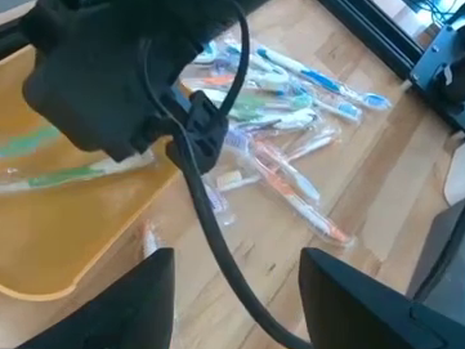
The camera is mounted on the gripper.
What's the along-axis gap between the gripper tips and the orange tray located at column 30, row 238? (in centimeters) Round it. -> 19
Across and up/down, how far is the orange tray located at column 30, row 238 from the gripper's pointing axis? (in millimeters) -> left by 145, down by 90
